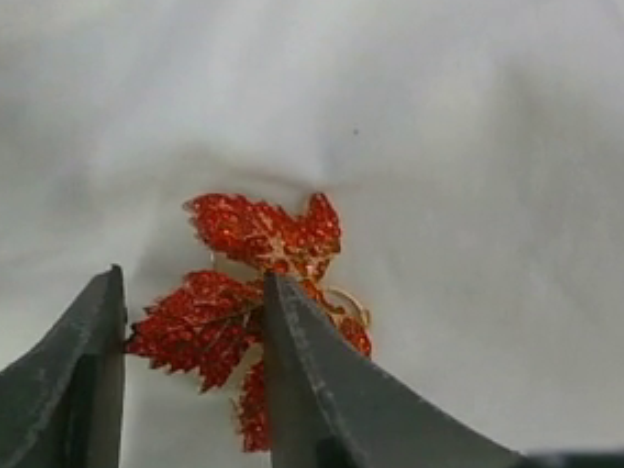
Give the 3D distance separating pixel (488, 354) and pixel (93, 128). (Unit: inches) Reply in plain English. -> I get 3.3 inches.
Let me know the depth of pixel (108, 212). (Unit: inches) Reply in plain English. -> Around 6.3 inches.
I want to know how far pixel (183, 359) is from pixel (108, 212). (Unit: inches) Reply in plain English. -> That's roughly 1.2 inches.
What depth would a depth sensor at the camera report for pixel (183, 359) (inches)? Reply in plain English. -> Pixel (183, 359) sits about 6.2 inches away.
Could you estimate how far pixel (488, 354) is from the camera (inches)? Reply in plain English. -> Its depth is about 6.4 inches.
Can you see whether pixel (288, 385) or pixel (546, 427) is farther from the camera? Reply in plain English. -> Pixel (546, 427) is more distant.
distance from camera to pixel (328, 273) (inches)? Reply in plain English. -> 6.3 inches from the camera.
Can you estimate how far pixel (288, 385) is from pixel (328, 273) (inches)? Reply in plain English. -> Close to 2.1 inches.
